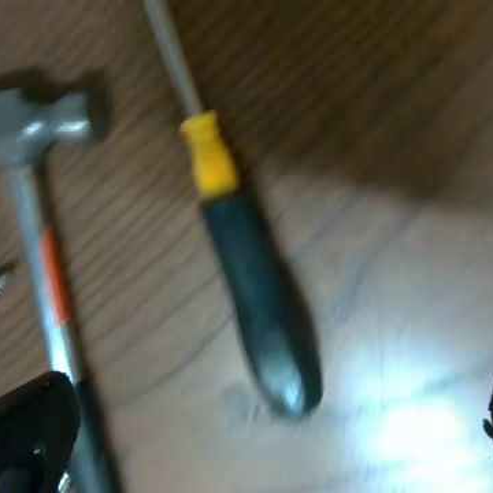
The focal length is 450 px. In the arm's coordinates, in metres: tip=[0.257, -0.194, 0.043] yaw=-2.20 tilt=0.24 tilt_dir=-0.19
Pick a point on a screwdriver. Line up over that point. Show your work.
Screwdriver: at (277, 337)
Where the gripper would land: (290, 330)
Error right in the image ≈ -0.004 m
Error up in the image ≈ -0.002 m
Image right, in the arm's axes = (cos(yaw), sin(yaw)) = (cos(-2.20), sin(-2.20)) = (-0.589, -0.808)
Image up, in the arm's axes = (-sin(yaw), cos(yaw)) = (0.808, -0.589)
Move = error right × image right + error up × image up = -0.004 × (-0.589, -0.808) + (-0.002) × (0.808, -0.589) = (0.001, 0.004) m
Goal = tip + move = (0.257, -0.194) + (0.001, 0.004) = (0.258, -0.190) m
Length of the move = √(0.001² + 0.004²) = 0.004 m
Lined up before the move (within 0.02 m)? 0.004 < 0.02, so yes
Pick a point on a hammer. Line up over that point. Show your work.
Hammer: at (22, 125)
Where the gripper would land: (290, 330)
Error right in the image ≈ -0.081 m
Error up in the image ≈ 0.061 m
Image right, in the arm's axes = (cos(yaw), sin(yaw)) = (cos(-2.20), sin(-2.20)) = (-0.589, -0.808)
Image up, in the arm's axes = (-sin(yaw), cos(yaw)) = (0.808, -0.589)
Move = error right × image right + error up × image up = -0.081 × (-0.589, -0.808) + 0.061 × (0.808, -0.589) = (0.097, 0.030) m
Goal = tip + move = (0.257, -0.194) + (0.097, 0.030) = (0.354, -0.164) m
Length of the move = √(0.097² + 0.030²) = 0.102 m
Lined up before the move (within 0.02 m)? 0.102 ≥ 0.02, so no
